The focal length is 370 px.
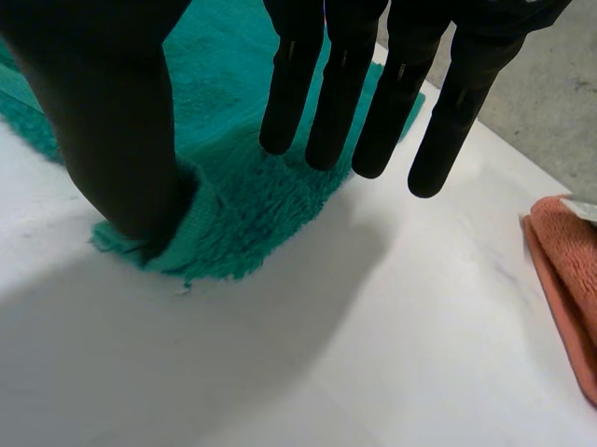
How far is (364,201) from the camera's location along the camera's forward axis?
20.0 centimetres

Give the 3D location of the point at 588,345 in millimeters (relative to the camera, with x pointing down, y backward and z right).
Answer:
(66, -191, 154)

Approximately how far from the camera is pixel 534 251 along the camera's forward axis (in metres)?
0.26

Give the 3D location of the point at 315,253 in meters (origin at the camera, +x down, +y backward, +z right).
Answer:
(0.014, -0.152, 0.008)

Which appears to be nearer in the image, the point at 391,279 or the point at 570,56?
the point at 391,279

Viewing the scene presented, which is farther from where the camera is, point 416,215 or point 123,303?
point 416,215

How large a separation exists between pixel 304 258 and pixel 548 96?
0.52 metres

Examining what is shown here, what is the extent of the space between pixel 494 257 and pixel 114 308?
217 mm

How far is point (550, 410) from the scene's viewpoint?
0.16 m

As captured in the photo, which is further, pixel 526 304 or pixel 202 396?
pixel 526 304

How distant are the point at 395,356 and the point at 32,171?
13.9cm

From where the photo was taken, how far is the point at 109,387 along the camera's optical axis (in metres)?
0.09

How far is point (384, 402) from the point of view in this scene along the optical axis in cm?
12.1

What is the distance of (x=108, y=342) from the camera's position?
9.4 cm

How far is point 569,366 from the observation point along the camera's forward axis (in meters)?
0.18

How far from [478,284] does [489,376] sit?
0.06 meters

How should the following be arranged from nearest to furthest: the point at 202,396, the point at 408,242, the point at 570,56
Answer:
the point at 202,396, the point at 408,242, the point at 570,56

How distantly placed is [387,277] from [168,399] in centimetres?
10.4

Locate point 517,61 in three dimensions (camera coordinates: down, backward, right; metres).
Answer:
(-0.218, -0.499, 0.305)

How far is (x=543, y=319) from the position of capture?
20.5 centimetres

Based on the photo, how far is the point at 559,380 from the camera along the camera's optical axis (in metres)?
0.17

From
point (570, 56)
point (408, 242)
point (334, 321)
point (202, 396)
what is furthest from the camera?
point (570, 56)

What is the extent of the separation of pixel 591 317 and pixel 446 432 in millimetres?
130
